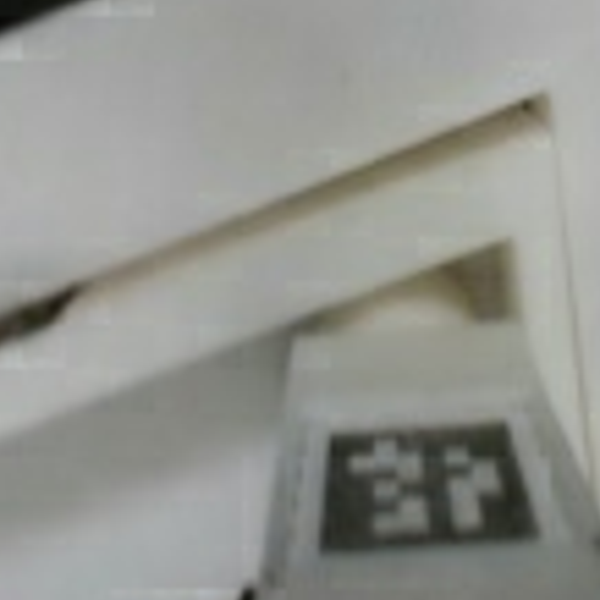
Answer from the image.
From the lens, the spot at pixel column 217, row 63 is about 0.11 meters away.
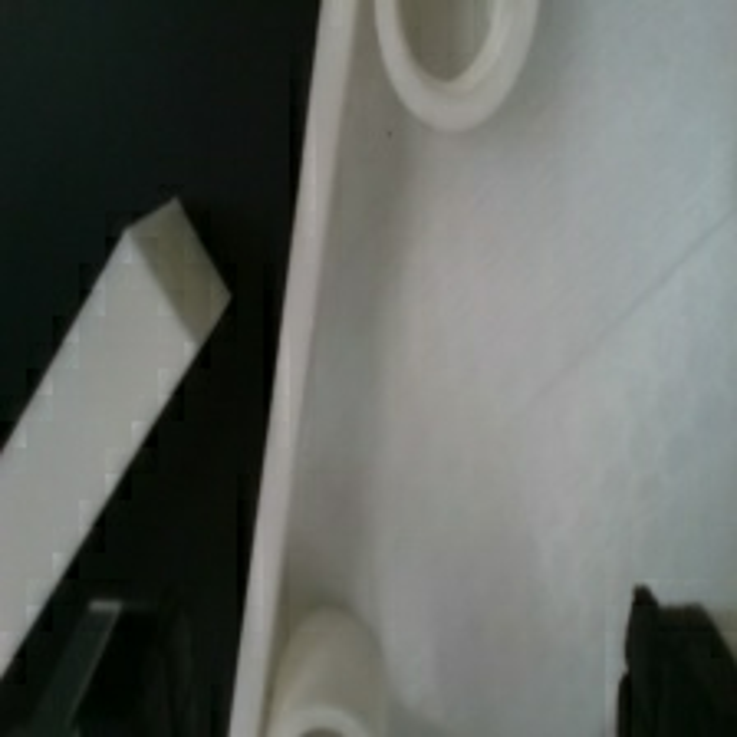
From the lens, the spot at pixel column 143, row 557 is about 0.16 meters away.
